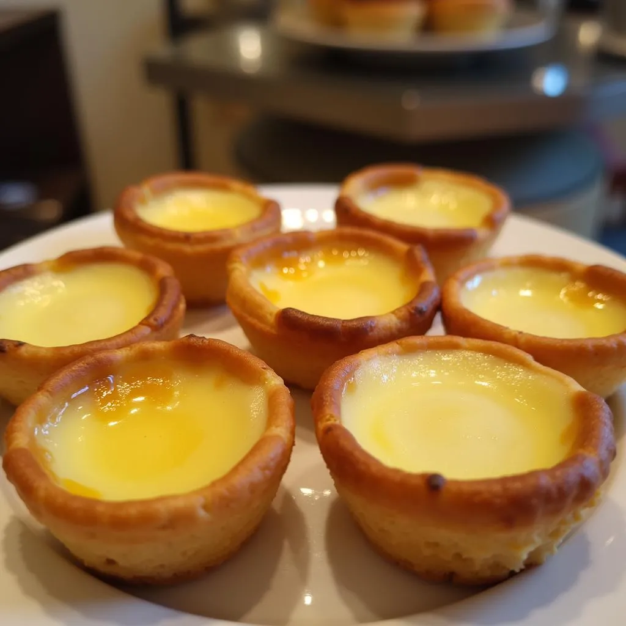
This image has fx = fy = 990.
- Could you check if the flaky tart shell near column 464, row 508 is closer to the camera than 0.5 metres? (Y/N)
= Y
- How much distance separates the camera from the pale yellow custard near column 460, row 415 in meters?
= 0.273
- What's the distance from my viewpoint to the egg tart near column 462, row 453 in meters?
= 0.260
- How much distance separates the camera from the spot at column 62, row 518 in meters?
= 0.238
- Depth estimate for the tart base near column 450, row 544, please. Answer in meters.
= 0.247
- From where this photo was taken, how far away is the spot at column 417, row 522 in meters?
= 0.244
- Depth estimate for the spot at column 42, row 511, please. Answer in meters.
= 0.241
